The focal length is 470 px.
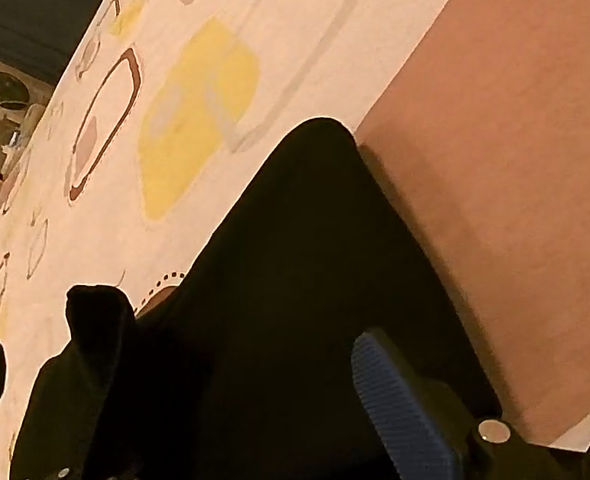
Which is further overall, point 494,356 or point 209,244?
point 209,244

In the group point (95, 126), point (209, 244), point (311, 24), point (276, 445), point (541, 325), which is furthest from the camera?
point (95, 126)

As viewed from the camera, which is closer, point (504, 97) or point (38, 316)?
point (504, 97)

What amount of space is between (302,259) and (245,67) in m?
0.227

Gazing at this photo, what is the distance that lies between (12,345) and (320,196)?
767mm

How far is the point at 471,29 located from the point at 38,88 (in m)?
3.161

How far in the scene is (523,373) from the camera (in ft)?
0.462

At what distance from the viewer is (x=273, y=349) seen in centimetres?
18.9

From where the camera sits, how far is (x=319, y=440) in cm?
15.6

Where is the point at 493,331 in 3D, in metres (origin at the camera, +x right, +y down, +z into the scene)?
(0.072, 0.032, 0.155)

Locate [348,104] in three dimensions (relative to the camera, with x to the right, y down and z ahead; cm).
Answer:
(3.1, -7.4, 25.3)

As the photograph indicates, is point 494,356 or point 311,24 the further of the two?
point 311,24

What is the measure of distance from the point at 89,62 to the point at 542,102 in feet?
3.745

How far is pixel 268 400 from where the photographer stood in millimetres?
181

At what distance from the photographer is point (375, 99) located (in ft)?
0.777

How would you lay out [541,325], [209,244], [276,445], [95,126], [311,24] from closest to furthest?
[541,325]
[276,445]
[209,244]
[311,24]
[95,126]

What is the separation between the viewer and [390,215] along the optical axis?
6.88 inches

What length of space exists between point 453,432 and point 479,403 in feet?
0.165

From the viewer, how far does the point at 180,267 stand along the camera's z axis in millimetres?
339

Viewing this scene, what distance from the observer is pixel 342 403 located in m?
0.156

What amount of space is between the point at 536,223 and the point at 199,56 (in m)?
0.395

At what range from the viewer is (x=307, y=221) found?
0.199m

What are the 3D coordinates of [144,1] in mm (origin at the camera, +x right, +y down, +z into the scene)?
(-270, -459, 783)
